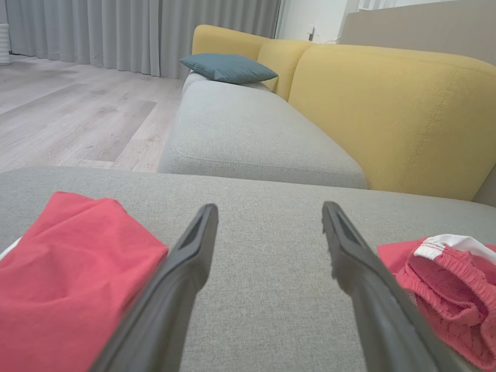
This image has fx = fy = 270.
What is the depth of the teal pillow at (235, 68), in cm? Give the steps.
Physical size: about 56.1 cm
Endpoints: (187, 66), (273, 71)
Size in pixels = sqrt((273 - 187)^2 + (71 - 66)^2) = 86 px
Depth = focal length * physical size / size in pixels = 270 * 56.1 / 86 = 176.1 cm
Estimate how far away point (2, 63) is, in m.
2.373
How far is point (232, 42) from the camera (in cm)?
259.3
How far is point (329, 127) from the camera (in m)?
1.080
